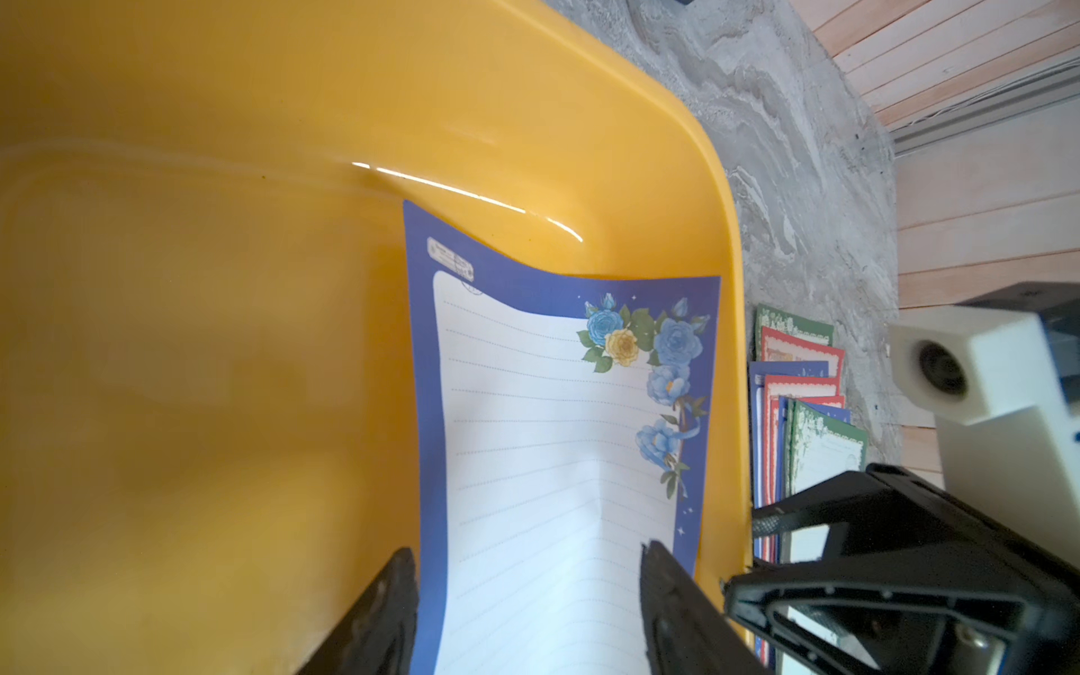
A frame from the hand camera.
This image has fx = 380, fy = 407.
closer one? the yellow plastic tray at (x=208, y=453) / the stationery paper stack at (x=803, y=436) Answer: yellow plastic tray
